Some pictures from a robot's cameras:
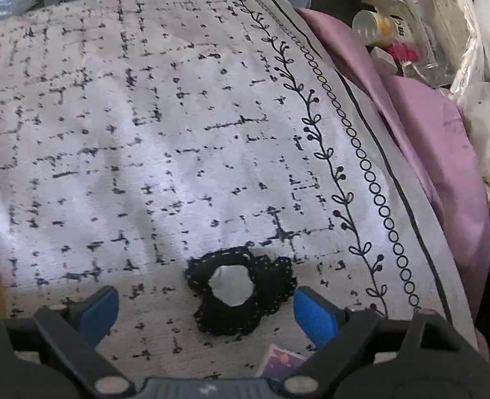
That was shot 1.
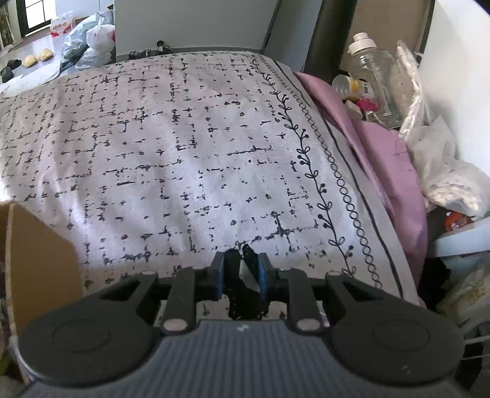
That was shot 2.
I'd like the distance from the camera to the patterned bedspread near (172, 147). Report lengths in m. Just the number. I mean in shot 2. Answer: 0.247
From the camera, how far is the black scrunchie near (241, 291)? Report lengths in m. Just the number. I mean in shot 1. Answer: 0.190
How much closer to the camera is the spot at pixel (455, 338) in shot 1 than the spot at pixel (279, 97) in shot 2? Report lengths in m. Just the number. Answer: 0.234
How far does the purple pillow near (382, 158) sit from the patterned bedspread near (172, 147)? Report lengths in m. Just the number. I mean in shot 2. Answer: 0.319
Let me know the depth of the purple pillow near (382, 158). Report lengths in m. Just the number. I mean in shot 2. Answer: 0.316
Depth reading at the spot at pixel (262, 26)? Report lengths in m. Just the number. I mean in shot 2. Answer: 1.106
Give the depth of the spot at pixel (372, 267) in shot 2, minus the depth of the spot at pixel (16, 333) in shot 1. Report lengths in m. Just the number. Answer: 0.150
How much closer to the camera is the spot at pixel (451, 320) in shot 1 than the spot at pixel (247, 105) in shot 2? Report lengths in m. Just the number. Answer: 0.070
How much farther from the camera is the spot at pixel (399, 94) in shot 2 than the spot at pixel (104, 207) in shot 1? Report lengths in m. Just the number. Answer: 0.167
